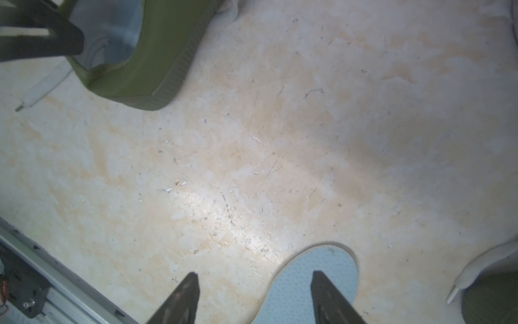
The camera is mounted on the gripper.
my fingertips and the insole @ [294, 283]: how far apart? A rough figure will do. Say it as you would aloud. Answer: thirteen centimetres
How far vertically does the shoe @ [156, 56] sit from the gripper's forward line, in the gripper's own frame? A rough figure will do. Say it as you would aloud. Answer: up by ten centimetres
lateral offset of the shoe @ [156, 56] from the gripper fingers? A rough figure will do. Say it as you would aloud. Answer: left by eight centimetres
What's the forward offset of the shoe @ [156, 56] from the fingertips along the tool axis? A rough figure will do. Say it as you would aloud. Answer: eleven centimetres
